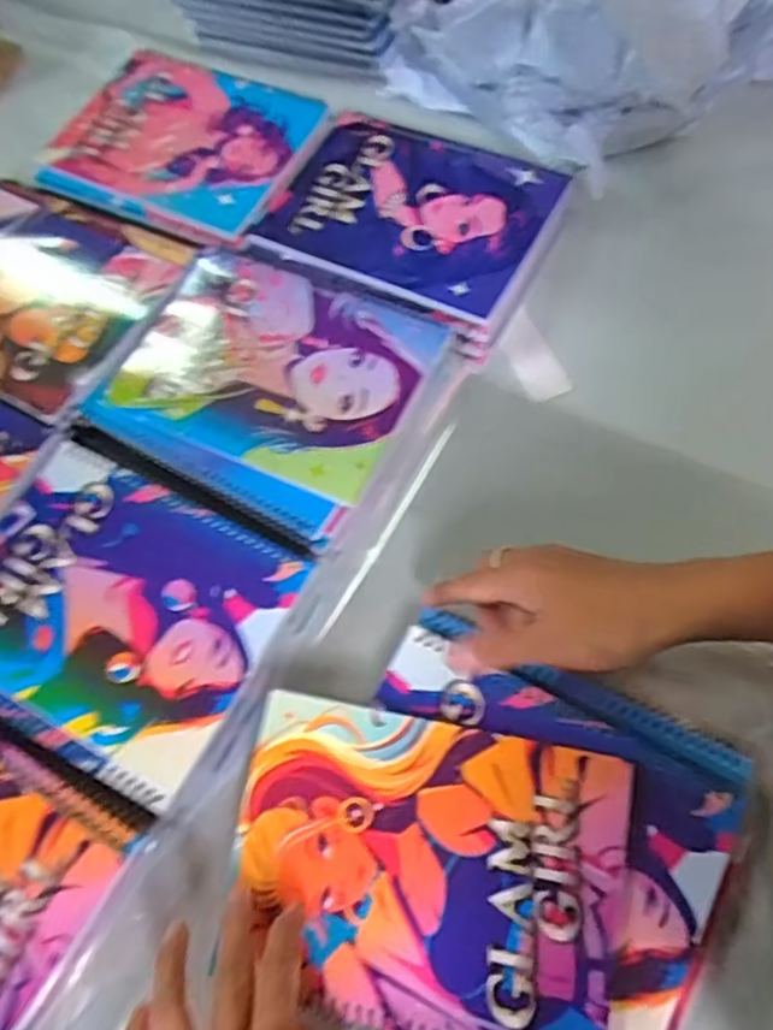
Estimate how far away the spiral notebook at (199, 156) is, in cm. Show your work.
Edges: (35, 181), (327, 110)
True span ≈ 24.2 cm
Span in pixels = sqrt((327 - 35)^2 + (181 - 110)^2) = 301 px
Focal length ≈ 750 px
Distance = focal length * true span / span in pixels = 750 * 24.2 / 301 = 60.3 cm
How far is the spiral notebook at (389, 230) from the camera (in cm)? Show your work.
Edges: (295, 173), (528, 259)
True span ≈ 18.3 cm
Span in pixels = sqrt((528 - 295)^2 + (259 - 173)^2) = 248 px
Distance = focal length * true span / span in pixels = 750 * 18.3 / 248 = 55.3 cm
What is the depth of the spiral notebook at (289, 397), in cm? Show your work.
Edges: (157, 318), (387, 443)
True span ≈ 17.6 cm
Span in pixels = sqrt((387 - 157)^2 + (443 - 318)^2) = 262 px
Distance = focal length * true span / span in pixels = 750 * 17.6 / 262 = 50.4 cm
